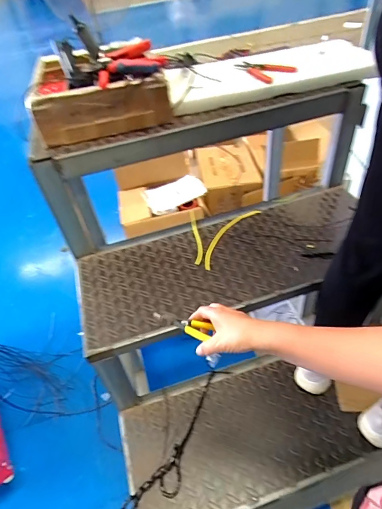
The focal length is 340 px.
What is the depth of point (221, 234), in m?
0.914
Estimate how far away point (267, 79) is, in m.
0.863
